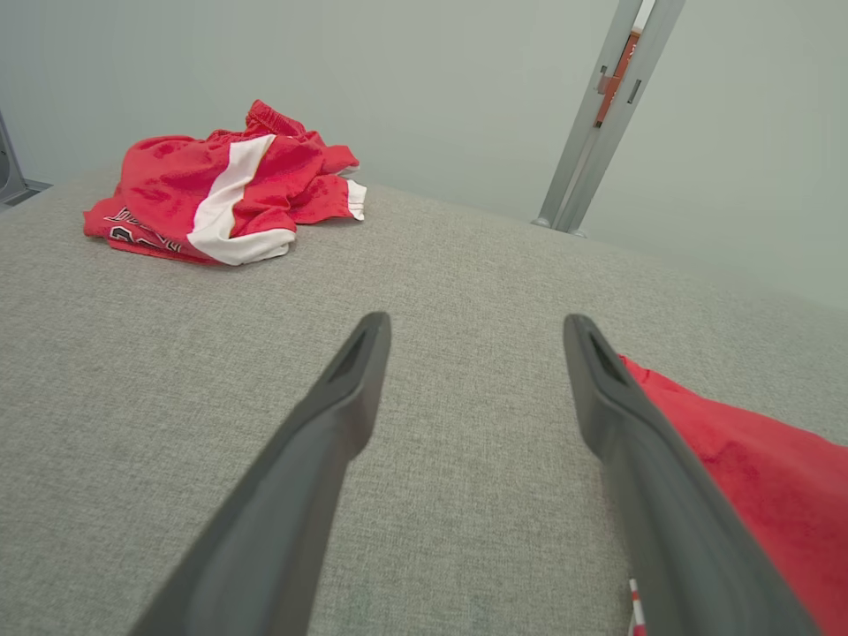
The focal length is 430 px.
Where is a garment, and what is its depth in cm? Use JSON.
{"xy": [210, 201], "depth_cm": 30.8}
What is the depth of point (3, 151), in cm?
71.9
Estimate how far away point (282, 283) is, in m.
0.288
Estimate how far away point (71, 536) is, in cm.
16.1
